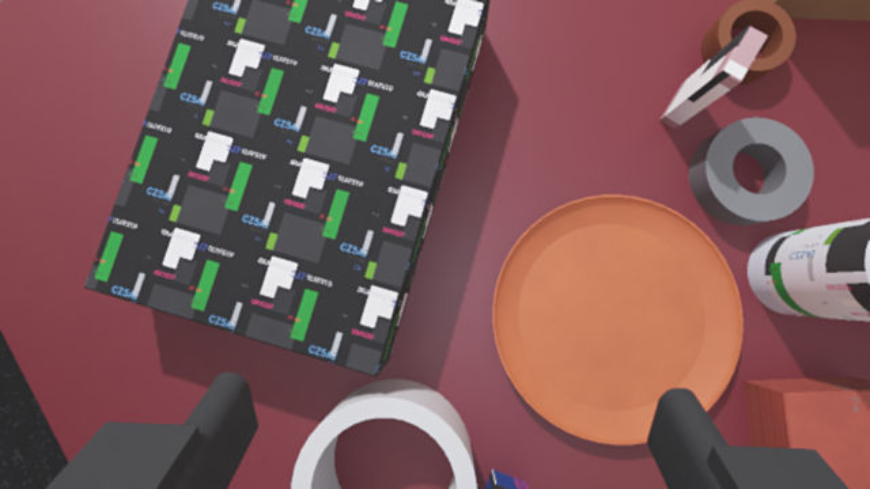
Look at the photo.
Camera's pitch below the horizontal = 84°
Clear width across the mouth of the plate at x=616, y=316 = 14.8 centimetres
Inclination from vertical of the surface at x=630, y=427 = 66°
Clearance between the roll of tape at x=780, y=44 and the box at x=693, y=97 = 1.7 centimetres
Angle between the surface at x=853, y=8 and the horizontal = 90°
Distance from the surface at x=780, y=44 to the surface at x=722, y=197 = 10.6 centimetres
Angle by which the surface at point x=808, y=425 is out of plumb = 90°
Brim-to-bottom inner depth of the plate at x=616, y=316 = 0.9 centimetres
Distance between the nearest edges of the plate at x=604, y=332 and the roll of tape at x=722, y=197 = 1.7 centimetres
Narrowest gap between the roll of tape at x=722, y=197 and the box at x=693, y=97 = 1.9 centimetres
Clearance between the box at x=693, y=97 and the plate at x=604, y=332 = 5.5 centimetres
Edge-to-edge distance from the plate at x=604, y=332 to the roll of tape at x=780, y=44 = 9.8 centimetres
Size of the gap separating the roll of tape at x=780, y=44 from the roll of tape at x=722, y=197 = 3.0 centimetres
